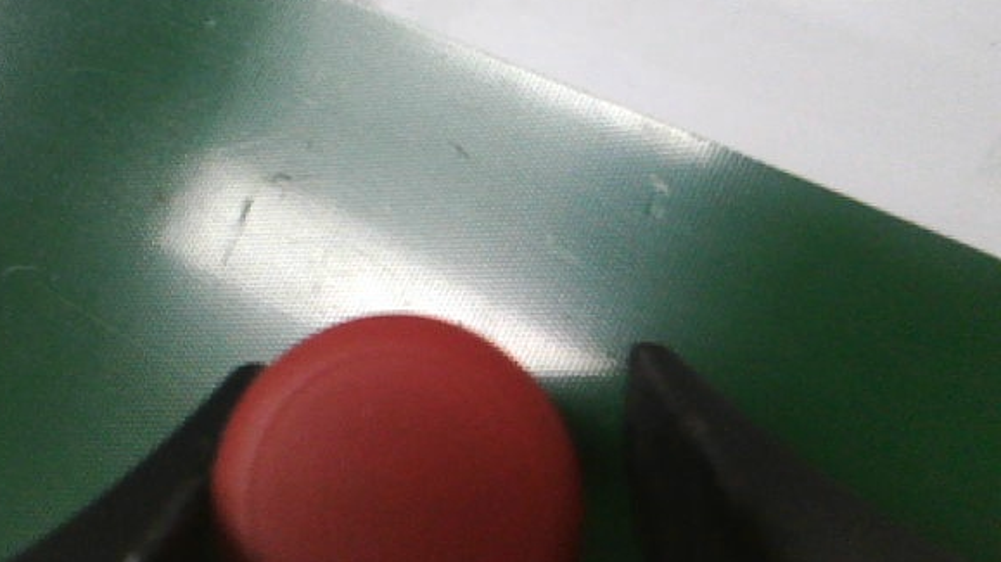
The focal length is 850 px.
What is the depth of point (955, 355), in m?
0.150
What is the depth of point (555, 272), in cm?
16.2
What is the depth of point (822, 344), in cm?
15.3
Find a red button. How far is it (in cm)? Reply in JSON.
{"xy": [396, 472], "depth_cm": 9.3}
